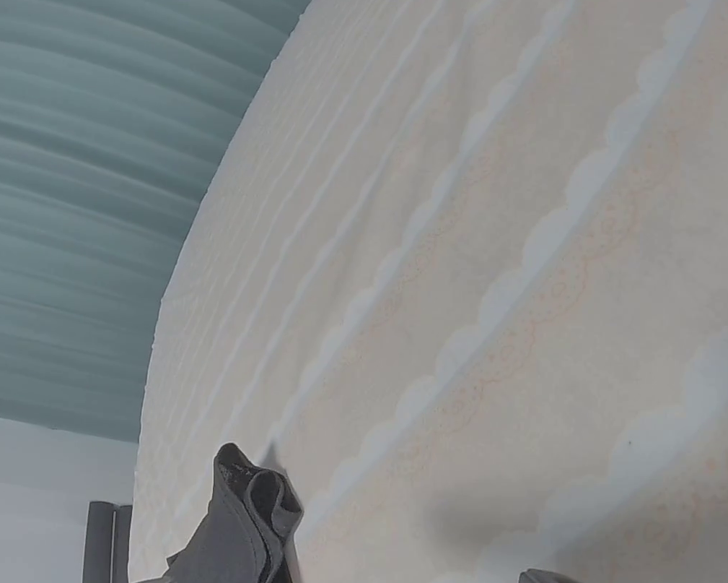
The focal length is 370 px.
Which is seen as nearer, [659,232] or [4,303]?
[659,232]

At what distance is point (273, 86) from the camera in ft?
2.859

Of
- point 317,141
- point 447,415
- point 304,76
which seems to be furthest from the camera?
point 304,76

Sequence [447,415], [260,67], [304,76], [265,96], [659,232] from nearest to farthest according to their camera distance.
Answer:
[659,232]
[447,415]
[304,76]
[265,96]
[260,67]

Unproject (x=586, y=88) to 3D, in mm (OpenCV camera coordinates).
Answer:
(94, -91, 145)

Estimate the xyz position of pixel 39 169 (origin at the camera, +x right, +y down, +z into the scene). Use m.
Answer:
(-1.276, -0.582, 1.220)

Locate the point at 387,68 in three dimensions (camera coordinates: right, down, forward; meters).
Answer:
(0.022, -0.198, 0.323)

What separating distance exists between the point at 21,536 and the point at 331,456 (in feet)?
8.874

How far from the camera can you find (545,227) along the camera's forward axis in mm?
139

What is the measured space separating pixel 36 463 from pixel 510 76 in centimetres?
264.0

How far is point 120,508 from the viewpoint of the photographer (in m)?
1.714

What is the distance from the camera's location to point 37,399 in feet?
5.489

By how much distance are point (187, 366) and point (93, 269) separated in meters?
1.357

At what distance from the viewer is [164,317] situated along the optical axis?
3.734ft

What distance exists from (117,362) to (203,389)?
176.8 cm

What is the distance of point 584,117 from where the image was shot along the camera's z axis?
142 mm

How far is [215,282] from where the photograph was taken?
22.81 inches

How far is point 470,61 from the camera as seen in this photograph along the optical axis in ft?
0.725

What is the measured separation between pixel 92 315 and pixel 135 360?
13.81 inches

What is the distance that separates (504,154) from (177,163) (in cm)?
157.8

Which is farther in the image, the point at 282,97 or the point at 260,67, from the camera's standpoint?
the point at 260,67

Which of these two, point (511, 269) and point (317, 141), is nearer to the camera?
point (511, 269)

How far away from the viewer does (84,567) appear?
1.295 m
